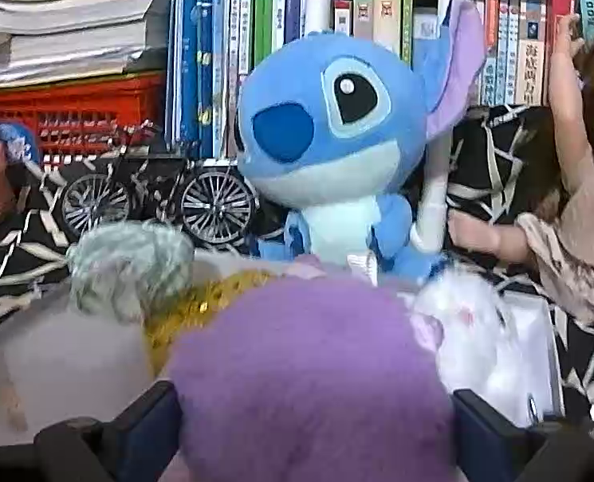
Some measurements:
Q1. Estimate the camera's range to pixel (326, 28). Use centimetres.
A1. 48.1 cm

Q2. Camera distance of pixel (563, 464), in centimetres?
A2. 8.4 cm

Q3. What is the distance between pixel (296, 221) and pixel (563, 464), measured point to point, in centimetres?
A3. 36.9 cm

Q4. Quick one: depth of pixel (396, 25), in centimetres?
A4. 49.5 cm

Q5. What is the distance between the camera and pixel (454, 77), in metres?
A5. 0.401 m

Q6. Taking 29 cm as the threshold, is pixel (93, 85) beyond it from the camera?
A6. Yes

